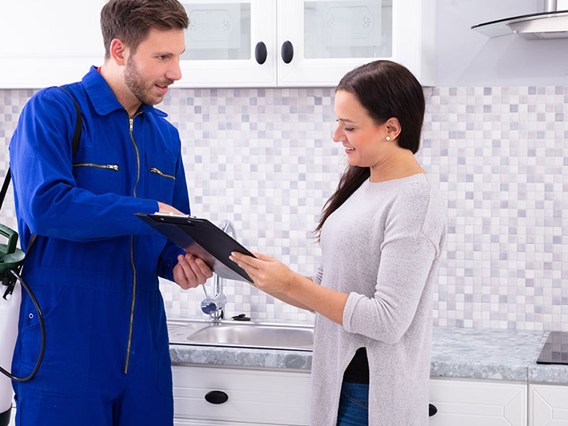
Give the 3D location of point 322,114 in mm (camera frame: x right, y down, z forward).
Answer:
(124, -319, 2505)

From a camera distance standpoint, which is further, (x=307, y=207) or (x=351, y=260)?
(x=307, y=207)

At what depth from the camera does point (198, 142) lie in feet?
8.45

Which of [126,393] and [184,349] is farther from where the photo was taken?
[184,349]

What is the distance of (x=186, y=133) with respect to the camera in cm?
258

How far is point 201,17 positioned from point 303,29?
310 mm

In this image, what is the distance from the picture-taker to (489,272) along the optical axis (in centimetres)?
242

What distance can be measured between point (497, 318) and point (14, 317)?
4.81 feet

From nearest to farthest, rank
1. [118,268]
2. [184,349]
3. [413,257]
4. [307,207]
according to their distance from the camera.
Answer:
1. [413,257]
2. [118,268]
3. [184,349]
4. [307,207]

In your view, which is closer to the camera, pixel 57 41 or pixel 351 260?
pixel 351 260

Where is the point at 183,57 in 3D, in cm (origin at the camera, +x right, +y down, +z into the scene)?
(-29, -46, 225)

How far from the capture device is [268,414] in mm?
2011

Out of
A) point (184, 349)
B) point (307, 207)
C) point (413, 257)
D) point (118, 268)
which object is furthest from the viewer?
point (307, 207)

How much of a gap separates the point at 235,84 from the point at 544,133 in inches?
37.7

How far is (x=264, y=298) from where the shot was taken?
2.56 metres

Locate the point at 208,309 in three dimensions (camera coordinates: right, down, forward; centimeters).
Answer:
(-24, 31, 247)

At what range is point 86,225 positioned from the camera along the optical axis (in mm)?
1539

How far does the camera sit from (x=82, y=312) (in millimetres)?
1651

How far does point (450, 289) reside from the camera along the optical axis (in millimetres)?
2443

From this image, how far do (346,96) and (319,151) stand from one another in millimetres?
1009

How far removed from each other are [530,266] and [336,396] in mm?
1123

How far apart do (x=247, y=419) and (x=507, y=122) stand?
1.19 m

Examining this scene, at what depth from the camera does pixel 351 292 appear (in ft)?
4.93
